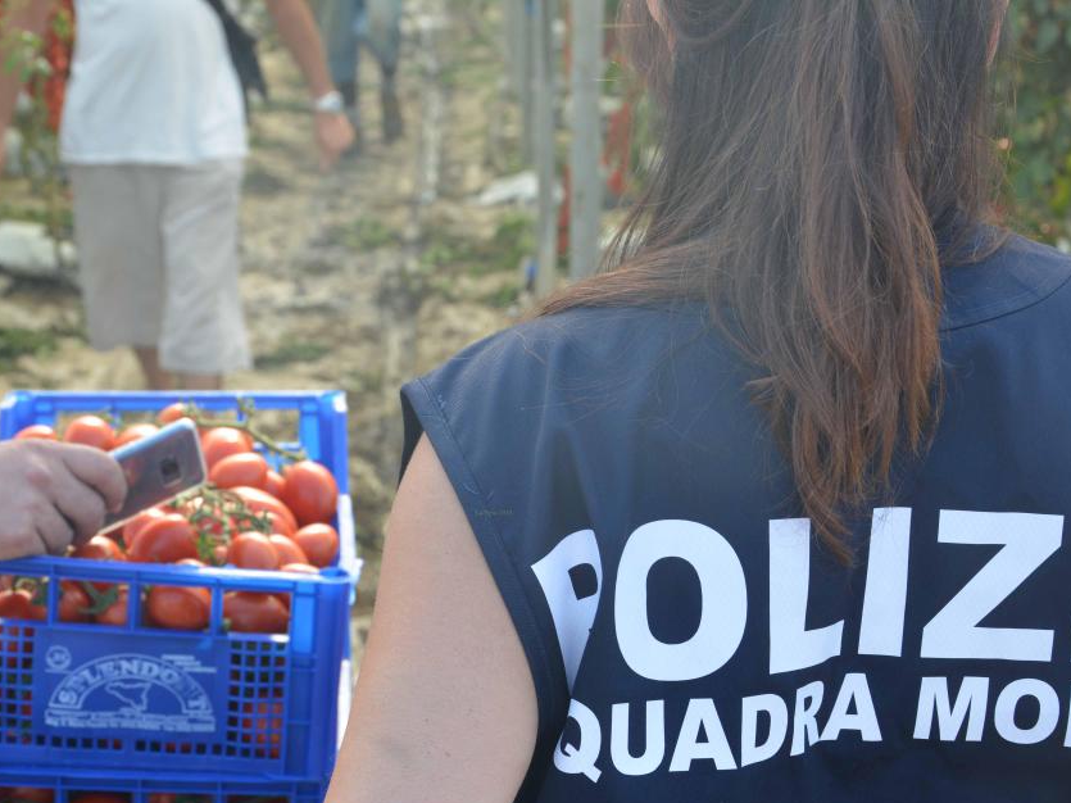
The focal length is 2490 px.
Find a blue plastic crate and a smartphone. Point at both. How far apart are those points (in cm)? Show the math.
Blue plastic crate: pixel (130, 676), depth ≈ 174.0 cm
Smartphone: pixel (158, 468), depth ≈ 177.5 cm
Difference in the image plane ≈ 14.7 cm
Depth difference = 177.5 − 174.0 = 3.5 cm
Total distance = √(difference in the image plane² + depth difference²) = √(14.7² + 3.5²) = 15.1 cm
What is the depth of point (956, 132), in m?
1.333
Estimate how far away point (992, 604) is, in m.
1.313
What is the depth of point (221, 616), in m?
1.739
